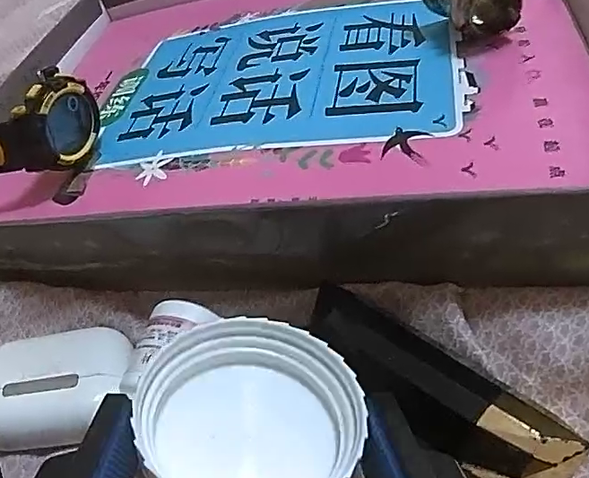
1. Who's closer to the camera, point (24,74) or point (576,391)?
point (576,391)
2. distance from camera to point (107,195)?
22.1 cm
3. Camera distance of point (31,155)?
21.7 cm
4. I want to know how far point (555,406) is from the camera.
12.8 cm
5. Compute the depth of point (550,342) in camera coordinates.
13.6 cm
